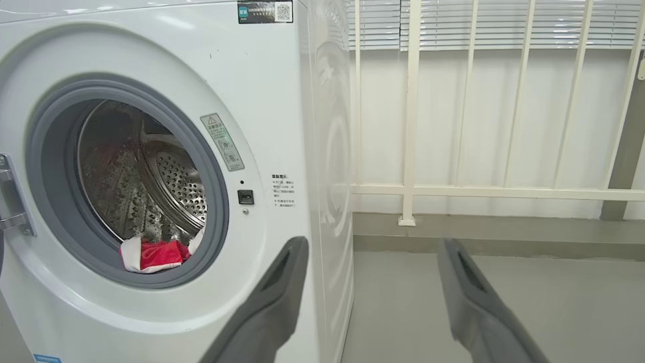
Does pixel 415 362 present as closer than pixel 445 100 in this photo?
Yes

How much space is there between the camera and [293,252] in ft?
0.331

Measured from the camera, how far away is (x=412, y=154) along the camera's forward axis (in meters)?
1.377

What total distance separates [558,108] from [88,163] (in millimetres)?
1577

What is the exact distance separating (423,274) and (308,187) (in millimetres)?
850

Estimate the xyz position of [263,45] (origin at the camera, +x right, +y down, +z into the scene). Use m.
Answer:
(-0.070, -0.164, 0.429)

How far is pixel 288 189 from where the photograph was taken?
0.466m

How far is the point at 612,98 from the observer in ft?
4.065

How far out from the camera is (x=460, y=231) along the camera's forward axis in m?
1.324

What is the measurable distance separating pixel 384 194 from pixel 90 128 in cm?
107.8

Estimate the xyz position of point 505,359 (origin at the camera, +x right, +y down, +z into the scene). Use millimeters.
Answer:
(36, 35, 58)

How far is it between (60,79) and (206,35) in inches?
9.79

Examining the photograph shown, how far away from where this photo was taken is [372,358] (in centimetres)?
77.4

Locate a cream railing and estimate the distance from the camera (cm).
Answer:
(524, 67), 121.6 cm

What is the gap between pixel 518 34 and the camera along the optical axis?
1.247 metres

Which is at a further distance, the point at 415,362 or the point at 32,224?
the point at 415,362

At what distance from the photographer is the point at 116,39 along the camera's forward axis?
0.483m

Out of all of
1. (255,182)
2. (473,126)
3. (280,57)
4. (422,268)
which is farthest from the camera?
(473,126)
